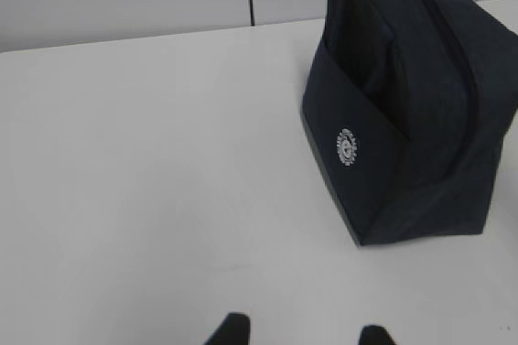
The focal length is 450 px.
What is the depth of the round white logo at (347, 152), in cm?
38.9
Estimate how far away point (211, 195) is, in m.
0.441
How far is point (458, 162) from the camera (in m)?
0.337
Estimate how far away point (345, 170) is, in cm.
39.4
